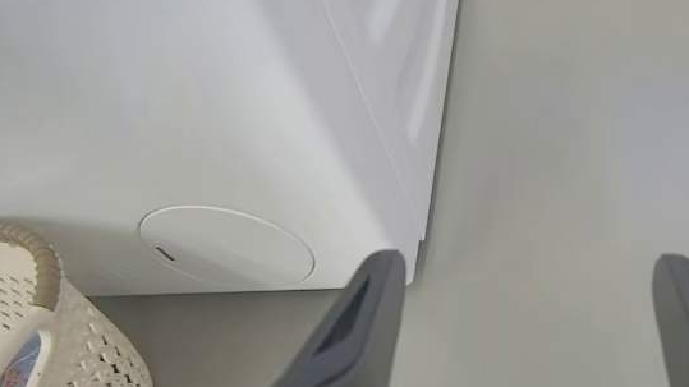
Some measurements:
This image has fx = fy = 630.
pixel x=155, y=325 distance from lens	52.8 centimetres
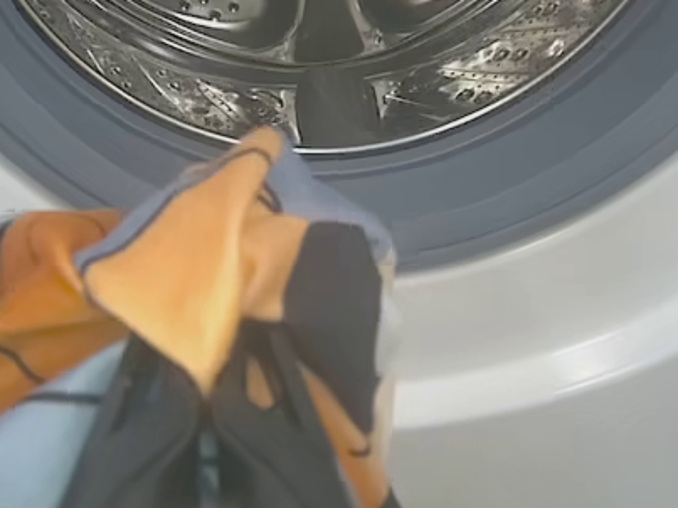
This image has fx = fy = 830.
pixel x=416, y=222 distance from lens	34.4 centimetres
